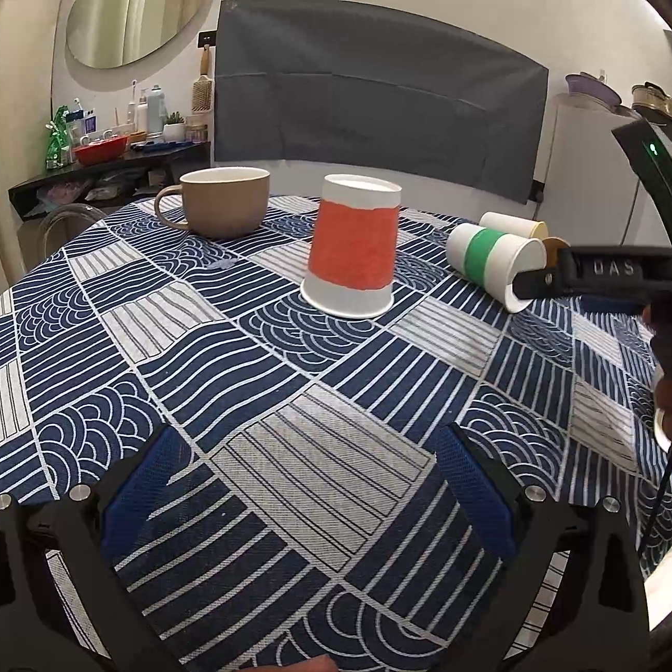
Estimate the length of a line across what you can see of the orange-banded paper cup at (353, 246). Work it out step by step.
Physical span: about 5.8 cm
Endpoints: (313, 238), (395, 255)
Span in pixels = sqrt((395 - 313)^2 + (255 - 238)^2) = 84 px
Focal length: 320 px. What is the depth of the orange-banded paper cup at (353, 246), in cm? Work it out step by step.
Distance = focal length * physical span / span in pixels = 320 * 5.8 / 84 = 22.1 cm
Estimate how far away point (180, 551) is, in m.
0.094
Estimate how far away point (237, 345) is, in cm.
19.1
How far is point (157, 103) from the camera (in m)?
0.742
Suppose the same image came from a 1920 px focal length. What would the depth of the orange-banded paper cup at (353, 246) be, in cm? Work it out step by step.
Distance = focal length * physical span / span in pixels = 1920 * 5.8 / 84 = 132.6 cm
